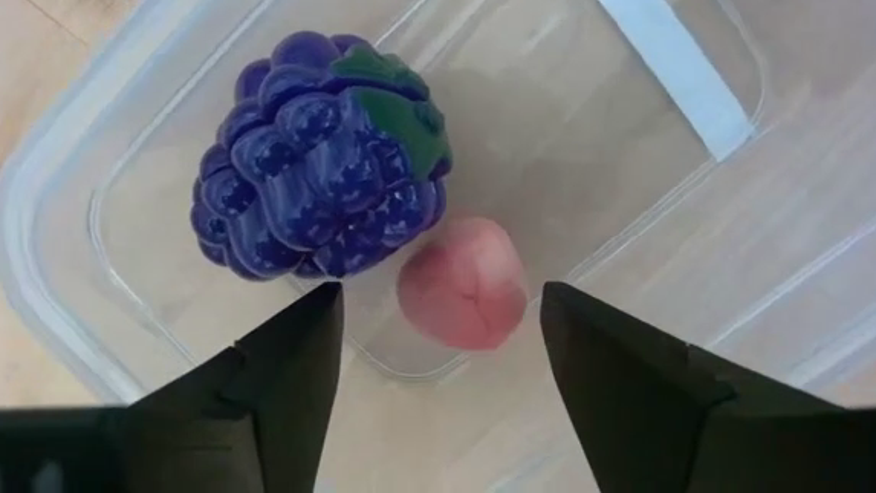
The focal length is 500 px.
- width of the pink fruit at (462,282) in scene: 3 centimetres
- grip width for the purple berry at (317,156): 5 centimetres
- range to the tupperware at (46,233): 14 centimetres
